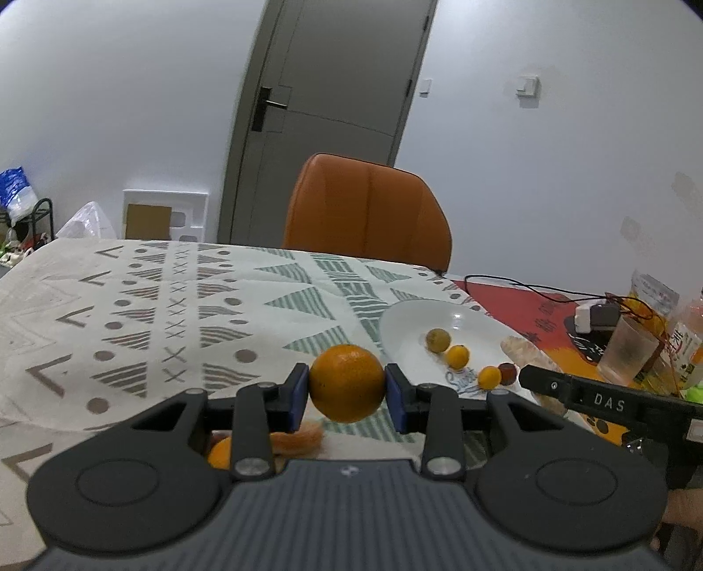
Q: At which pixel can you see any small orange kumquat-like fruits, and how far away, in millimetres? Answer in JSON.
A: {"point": [457, 356], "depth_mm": 323}
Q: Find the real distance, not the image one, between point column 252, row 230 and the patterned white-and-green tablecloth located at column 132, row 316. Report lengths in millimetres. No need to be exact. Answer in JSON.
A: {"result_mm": 1477}
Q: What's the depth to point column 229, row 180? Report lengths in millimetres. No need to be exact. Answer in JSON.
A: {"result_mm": 1509}
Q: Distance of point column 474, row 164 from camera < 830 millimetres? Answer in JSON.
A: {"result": false}
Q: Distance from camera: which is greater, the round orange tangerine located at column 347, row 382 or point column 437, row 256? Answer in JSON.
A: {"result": "point column 437, row 256"}
